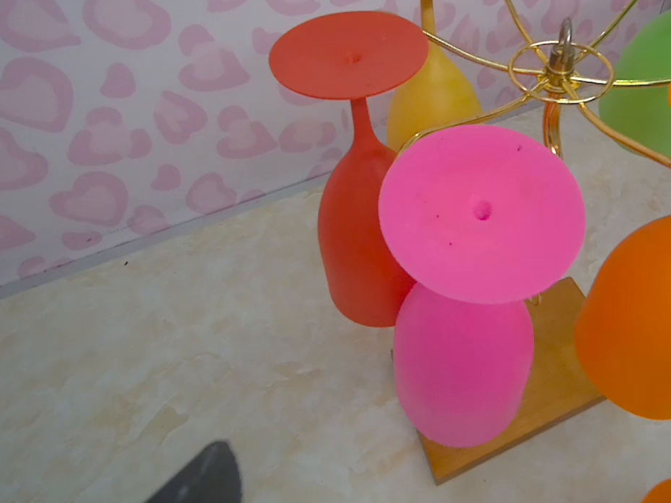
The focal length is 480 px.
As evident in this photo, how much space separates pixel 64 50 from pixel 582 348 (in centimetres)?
53.1

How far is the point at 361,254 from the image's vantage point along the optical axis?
0.946 feet

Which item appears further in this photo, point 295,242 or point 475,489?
point 295,242

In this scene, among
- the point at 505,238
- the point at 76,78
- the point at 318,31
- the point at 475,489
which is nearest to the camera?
the point at 505,238

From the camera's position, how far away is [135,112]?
58.5 centimetres

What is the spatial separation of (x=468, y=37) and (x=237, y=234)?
1.296 ft

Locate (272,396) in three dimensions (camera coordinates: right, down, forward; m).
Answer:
(-0.052, 0.127, 0.510)

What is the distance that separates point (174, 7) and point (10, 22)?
13.1 centimetres

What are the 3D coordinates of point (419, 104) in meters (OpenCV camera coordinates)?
(0.060, -0.097, 0.330)

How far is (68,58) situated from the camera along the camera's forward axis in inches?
20.91

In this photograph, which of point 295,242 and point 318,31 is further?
point 295,242

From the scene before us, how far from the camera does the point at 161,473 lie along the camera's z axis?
1.607ft

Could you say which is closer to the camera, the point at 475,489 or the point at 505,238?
the point at 505,238

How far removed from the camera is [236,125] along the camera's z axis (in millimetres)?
630

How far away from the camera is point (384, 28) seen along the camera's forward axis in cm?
23.9

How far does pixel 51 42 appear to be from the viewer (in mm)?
519

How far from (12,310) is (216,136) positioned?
0.270 metres

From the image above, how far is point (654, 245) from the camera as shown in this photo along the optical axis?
0.219 m

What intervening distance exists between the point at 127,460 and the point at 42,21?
0.379 meters

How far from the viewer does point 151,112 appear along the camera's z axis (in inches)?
23.21

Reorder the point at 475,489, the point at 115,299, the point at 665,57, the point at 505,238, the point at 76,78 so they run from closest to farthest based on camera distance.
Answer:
the point at 505,238 < the point at 665,57 < the point at 475,489 < the point at 76,78 < the point at 115,299

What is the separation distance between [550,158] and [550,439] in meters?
0.339

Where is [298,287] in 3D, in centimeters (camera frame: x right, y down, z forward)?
(-3.4, 3.5, 58.2)
